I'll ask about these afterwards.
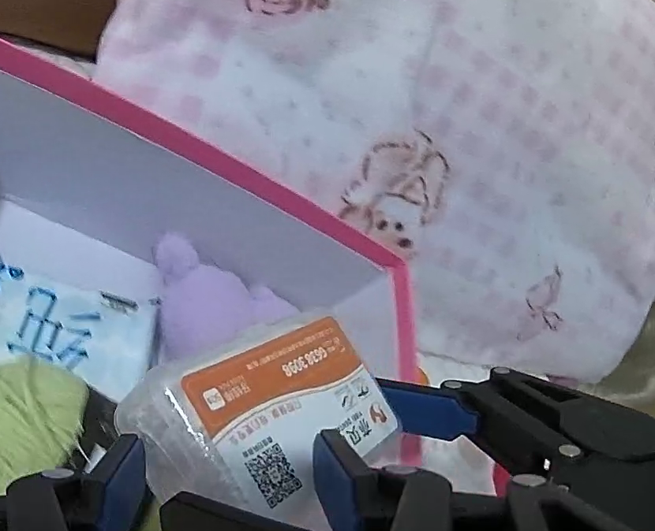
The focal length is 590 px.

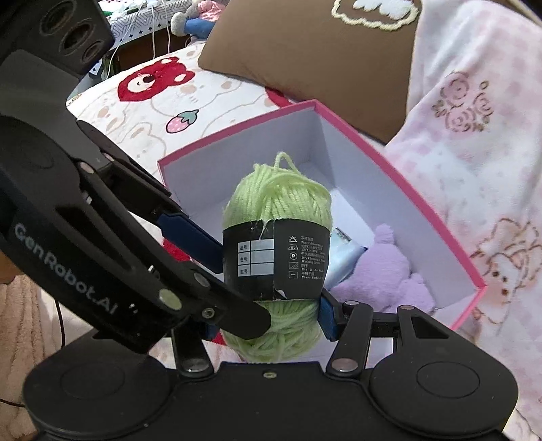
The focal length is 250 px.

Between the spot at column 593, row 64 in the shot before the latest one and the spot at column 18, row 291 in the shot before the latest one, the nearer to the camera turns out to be the spot at column 18, row 291 in the shot before the latest one.
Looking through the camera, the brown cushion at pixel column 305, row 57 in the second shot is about 36.1 centimetres away.
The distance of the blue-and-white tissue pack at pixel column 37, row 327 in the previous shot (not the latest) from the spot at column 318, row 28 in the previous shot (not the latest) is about 22.7 centimetres.
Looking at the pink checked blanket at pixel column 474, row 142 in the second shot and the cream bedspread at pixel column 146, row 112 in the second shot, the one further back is the cream bedspread.
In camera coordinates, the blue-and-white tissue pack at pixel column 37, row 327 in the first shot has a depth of 25.8 centimetres.
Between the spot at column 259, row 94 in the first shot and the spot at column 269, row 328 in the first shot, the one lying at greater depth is the spot at column 259, row 94 in the first shot.
